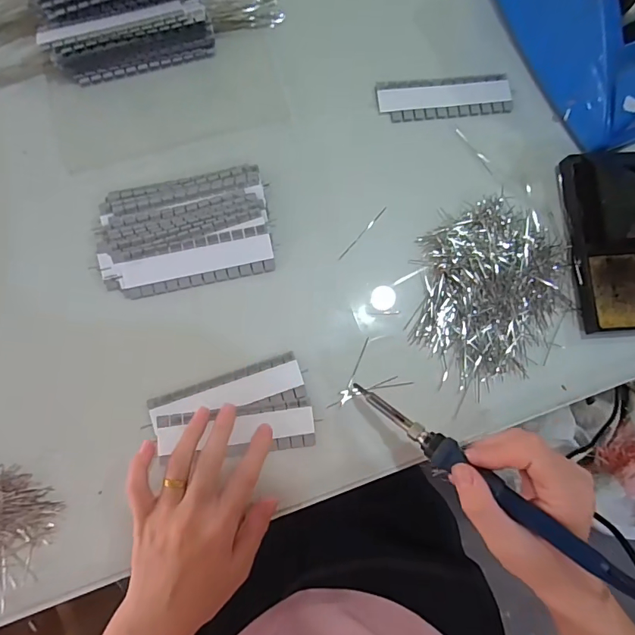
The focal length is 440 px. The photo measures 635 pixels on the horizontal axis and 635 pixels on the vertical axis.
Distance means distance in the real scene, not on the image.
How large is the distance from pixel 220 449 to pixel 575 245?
1.140 feet

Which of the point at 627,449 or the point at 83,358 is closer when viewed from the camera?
the point at 83,358

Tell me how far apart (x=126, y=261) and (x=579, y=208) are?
0.393m

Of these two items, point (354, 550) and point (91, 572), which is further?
point (354, 550)

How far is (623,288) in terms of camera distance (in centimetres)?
37.6

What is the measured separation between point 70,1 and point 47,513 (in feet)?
1.415

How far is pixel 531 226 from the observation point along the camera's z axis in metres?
0.388

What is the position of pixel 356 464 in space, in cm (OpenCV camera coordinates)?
(3.2, 12.1, 36.1)

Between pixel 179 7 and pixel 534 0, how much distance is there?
0.314m

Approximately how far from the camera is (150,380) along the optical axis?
1.198 ft

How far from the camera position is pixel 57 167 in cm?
38.9

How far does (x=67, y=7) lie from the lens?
384 mm

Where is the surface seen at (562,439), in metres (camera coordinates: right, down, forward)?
(0.393, 0.196, 0.699)

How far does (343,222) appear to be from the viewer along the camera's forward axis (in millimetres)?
389

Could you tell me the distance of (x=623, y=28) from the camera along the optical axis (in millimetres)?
352

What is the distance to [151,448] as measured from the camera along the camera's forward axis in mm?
327

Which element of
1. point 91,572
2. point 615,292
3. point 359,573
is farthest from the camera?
point 359,573

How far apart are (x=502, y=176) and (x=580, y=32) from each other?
12.7 centimetres

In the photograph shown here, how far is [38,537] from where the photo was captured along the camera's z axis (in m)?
0.335

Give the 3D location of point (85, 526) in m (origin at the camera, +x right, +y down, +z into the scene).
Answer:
(-0.180, 0.162, 0.338)

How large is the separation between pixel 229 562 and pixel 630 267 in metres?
0.408

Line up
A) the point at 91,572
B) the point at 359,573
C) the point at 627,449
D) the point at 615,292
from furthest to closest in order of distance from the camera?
1. the point at 627,449
2. the point at 359,573
3. the point at 615,292
4. the point at 91,572

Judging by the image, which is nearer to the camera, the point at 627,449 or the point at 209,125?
the point at 209,125
